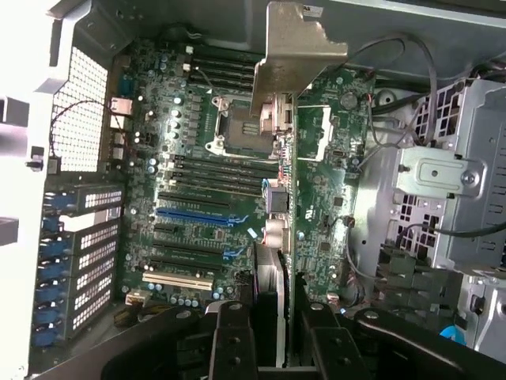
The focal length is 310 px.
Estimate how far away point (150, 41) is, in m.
0.37
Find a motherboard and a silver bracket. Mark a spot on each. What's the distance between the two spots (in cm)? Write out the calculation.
Motherboard: at (204, 168), depth ≈ 38.1 cm
Silver bracket: at (429, 172), depth ≈ 30.6 cm
Offset across the image ≈ 23.5 cm
Depth offset = 38.1 - 30.6 = 7.5 cm
Straight-line distance = √(offset across the image² + depth offset²) = √(23.5² + 7.5²) = 24.7 cm
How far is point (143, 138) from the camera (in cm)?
37.9
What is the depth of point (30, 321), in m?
0.24
